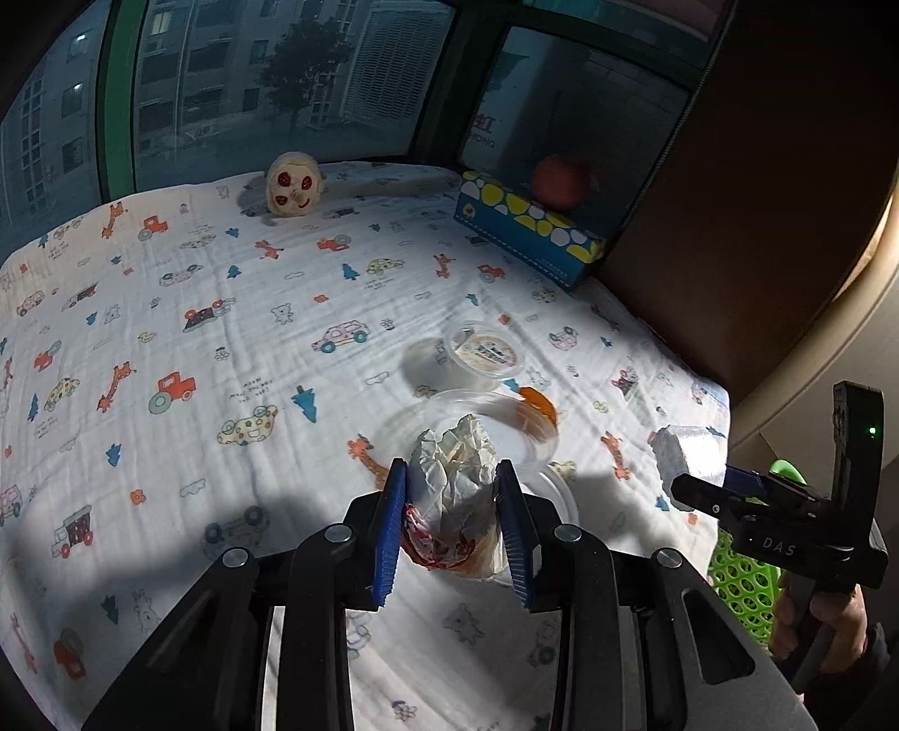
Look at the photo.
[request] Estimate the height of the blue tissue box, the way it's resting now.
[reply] approx. 3.1 inches
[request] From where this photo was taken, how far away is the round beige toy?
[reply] approx. 13.7 inches
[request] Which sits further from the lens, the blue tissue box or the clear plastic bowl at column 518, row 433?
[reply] the blue tissue box
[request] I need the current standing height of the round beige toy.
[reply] approx. 3.3 inches
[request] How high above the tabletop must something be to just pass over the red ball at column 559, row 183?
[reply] approx. 6.1 inches
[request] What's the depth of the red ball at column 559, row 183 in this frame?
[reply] approx. 15.0 inches
